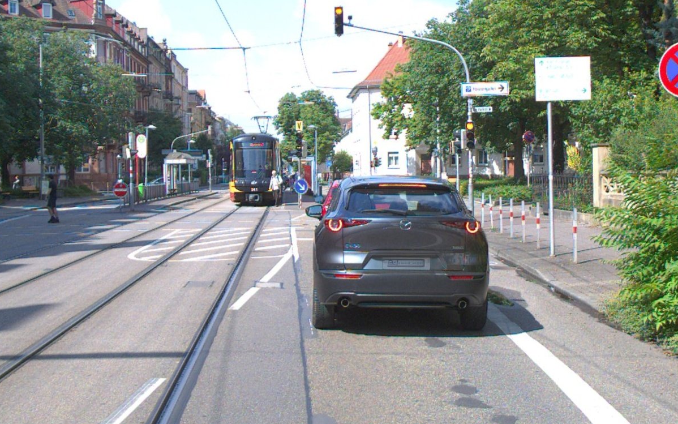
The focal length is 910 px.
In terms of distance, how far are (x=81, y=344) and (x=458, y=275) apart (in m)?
3.58

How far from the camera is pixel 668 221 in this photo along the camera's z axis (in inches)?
350

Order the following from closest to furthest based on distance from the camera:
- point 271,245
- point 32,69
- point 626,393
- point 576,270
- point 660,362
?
point 626,393, point 660,362, point 576,270, point 271,245, point 32,69

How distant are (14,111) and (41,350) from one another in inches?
1950

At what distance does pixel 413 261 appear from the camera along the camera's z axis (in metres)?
8.85

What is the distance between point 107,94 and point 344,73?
2068 cm

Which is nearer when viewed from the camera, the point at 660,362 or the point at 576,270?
the point at 660,362

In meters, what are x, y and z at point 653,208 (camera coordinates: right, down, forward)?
(3.36, -0.03, 9.68)

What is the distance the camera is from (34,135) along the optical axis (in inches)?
2594

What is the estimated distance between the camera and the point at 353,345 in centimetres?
846

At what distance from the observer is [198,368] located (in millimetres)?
7313

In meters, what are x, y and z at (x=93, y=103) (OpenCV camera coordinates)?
(-19.37, -8.17, 72.35)

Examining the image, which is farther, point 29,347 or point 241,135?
point 241,135

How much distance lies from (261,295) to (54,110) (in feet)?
188

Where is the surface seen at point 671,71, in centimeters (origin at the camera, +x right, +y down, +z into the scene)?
(369, -148, 1000)

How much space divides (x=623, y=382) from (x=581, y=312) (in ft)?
13.1

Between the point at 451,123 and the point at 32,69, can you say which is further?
the point at 32,69

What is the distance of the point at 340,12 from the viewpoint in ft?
92.8

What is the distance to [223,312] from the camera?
1029 cm

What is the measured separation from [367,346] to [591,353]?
2022 mm

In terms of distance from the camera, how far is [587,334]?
9.31 m

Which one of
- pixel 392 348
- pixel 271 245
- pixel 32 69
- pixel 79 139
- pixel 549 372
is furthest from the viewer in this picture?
pixel 79 139

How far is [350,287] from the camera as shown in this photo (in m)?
8.70
